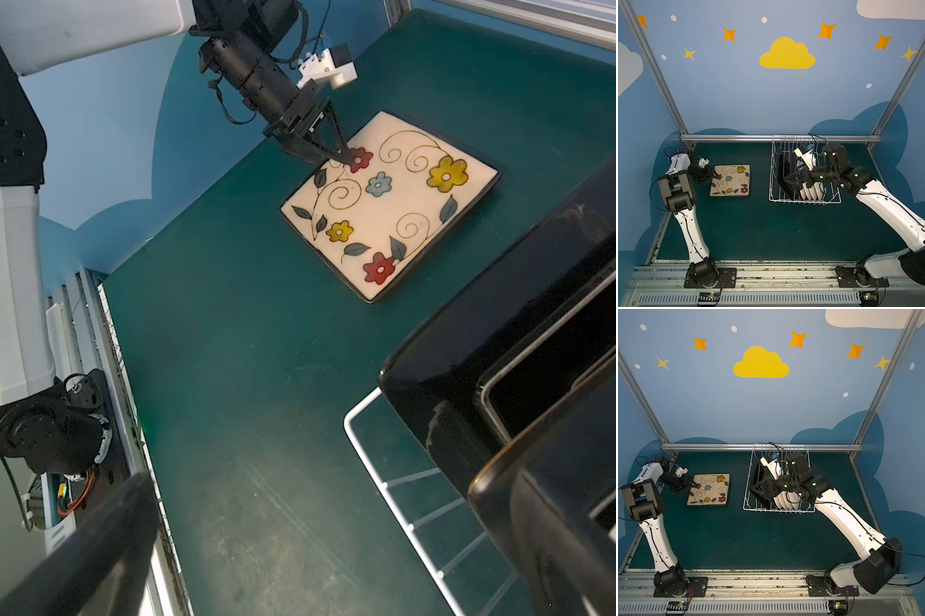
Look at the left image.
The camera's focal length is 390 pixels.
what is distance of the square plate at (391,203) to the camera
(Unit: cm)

49.6

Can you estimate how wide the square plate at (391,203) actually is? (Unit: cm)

21.0

